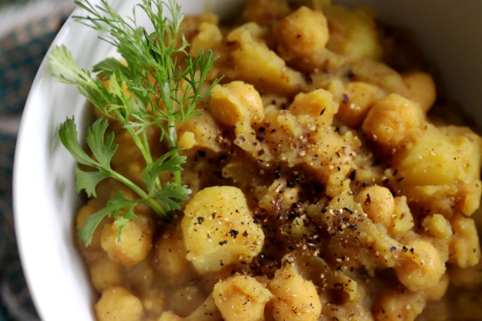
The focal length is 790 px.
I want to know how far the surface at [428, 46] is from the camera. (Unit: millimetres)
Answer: about 193 millimetres
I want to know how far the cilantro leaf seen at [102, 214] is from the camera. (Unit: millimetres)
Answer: about 159 millimetres
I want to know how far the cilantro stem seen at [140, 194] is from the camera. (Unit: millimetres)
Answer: about 161 millimetres
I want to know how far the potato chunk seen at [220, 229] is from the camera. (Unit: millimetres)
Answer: about 160 millimetres
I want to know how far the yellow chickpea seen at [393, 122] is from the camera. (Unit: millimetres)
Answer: about 167 millimetres
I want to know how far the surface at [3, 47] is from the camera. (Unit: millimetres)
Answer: about 218 millimetres
